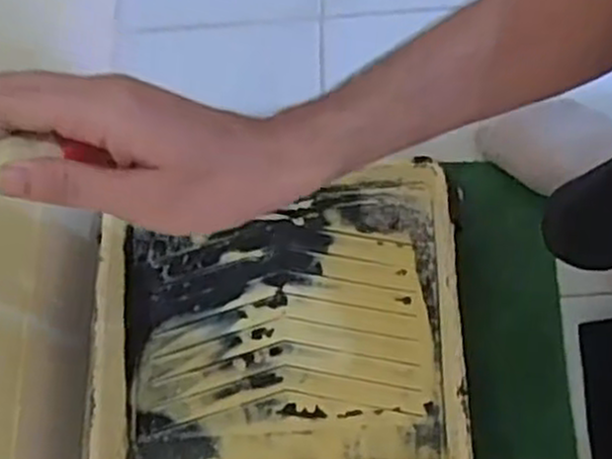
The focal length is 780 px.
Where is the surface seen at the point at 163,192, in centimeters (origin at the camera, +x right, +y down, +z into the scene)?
(-6.2, -1.6, 36.1)

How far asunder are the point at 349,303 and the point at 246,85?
28.4 centimetres

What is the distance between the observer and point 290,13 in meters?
0.794

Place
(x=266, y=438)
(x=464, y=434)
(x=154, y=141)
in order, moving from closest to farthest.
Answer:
(x=154, y=141)
(x=464, y=434)
(x=266, y=438)

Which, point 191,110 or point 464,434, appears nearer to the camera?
point 191,110

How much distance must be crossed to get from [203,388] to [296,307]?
9.9cm

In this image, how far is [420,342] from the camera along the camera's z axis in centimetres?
61.3

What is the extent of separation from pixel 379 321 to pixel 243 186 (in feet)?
0.935

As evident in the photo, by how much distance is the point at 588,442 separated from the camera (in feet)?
1.913

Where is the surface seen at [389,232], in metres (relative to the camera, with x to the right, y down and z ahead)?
(0.069, 0.003, 0.641)

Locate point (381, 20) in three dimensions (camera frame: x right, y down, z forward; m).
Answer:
(0.076, -0.204, 0.778)

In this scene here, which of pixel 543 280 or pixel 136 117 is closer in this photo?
pixel 136 117

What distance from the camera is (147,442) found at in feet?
2.070

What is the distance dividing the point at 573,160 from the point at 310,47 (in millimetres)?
289

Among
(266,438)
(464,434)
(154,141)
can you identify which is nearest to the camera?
(154,141)

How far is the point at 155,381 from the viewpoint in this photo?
0.640 meters

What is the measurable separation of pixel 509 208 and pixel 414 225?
0.095 meters

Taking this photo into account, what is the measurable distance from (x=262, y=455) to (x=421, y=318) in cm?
16.8

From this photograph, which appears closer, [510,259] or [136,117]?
[136,117]

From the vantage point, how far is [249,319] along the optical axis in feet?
2.118

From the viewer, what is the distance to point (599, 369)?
23.23 inches

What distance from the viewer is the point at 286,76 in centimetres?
80.4

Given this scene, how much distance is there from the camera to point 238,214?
37.7 cm
